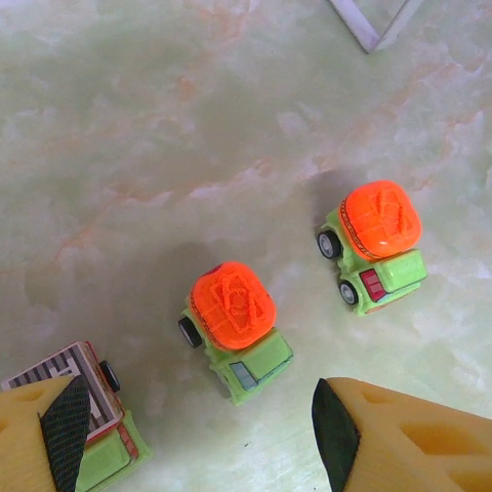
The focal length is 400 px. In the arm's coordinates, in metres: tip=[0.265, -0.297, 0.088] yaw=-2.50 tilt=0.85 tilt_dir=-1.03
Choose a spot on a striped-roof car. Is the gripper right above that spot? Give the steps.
Striped-roof car: pixel (101, 402)
Where the gripper would land: (182, 376)
Gap right in the picture ≈ -0.027 m
Gap up in the picture ≈ -0.009 m
Picture right, in the arm's axes = (cos(yaw), sin(yaw)) = (cos(-2.50), sin(-2.50)) = (-0.801, -0.598)
Picture up, in the arm's axes = (-sin(yaw), cos(yaw)) = (0.598, -0.801)
Move = gap right × picture right + gap up × picture up = -0.027 × (-0.801, -0.598) + (-0.009) × (0.598, -0.801) = (0.016, 0.023) m
Target = tip + move = (0.265, -0.297) + (0.016, 0.023) = (0.281, -0.274) m
Length of the move = √(0.016² + 0.023²) = 0.028 m
Lined up (within 0.02 m)? 0.028 ≥ 0.02, so no
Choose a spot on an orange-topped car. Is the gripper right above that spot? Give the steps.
Orange-topped car: pixel (234, 309)
Where the gripper would land: (182, 376)
Gap right in the picture ≈ 0.015 m
Gap up in the picture ≈ 0.022 m
Picture right, in the arm's axes = (cos(yaw), sin(yaw)) = (cos(-2.50), sin(-2.50)) = (-0.801, -0.598)
Picture up, in the arm's axes = (-sin(yaw), cos(yaw)) = (0.598, -0.801)
Move = gap right × picture right + gap up × picture up = 0.015 × (-0.801, -0.598) + 0.022 × (0.598, -0.801) = (0.001, -0.027) m
Target = tip + move = (0.265, -0.297) + (0.001, -0.027) = (0.266, -0.324) m
Length of the move = √(0.001² + (-0.027)²) = 0.027 m
Lined up (within 0.02 m)? 0.027 ≥ 0.02, so no
